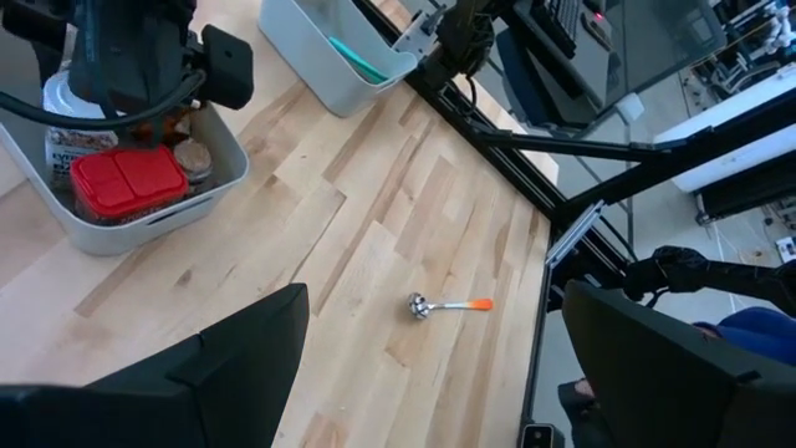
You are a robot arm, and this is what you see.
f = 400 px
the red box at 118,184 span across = 1.9 inches.
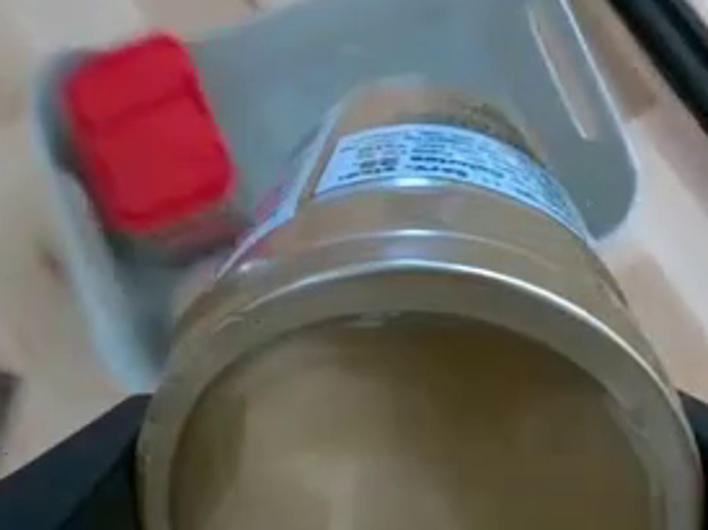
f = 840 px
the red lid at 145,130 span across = 1.9 inches.
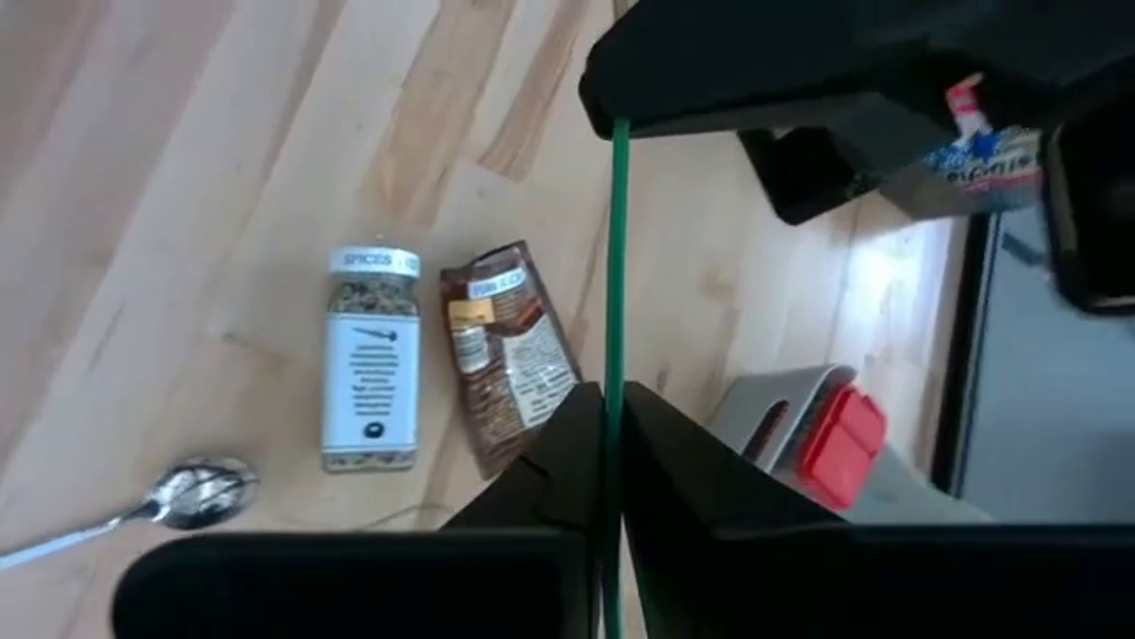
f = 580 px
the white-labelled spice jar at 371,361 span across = 1.7 inches.
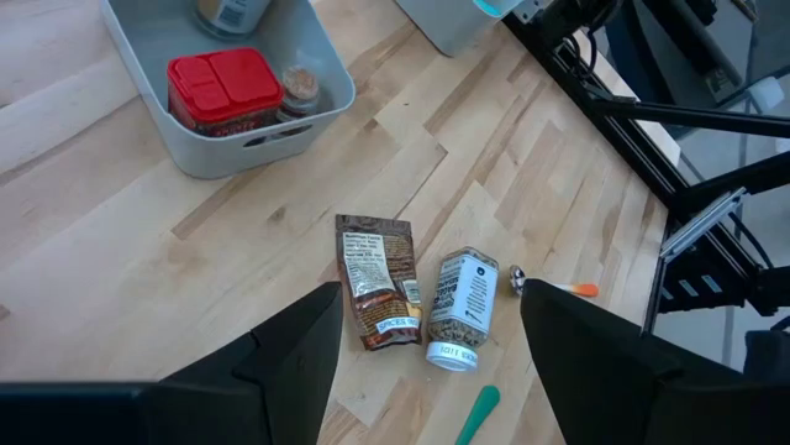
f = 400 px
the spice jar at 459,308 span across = 2.2 inches.
